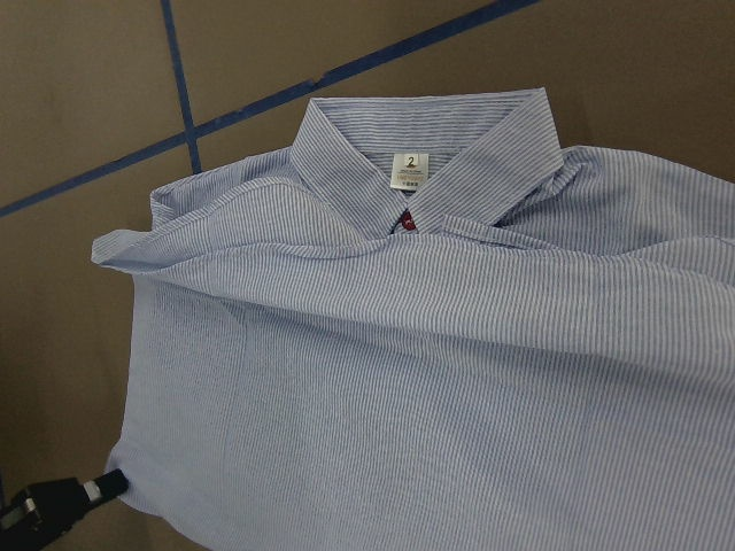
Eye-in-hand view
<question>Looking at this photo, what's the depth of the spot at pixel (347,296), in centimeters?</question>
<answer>34.4 centimeters</answer>
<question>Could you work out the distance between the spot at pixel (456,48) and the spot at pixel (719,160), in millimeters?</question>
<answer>162 millimeters</answer>
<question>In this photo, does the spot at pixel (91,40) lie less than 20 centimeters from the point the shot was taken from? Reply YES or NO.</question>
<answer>NO</answer>
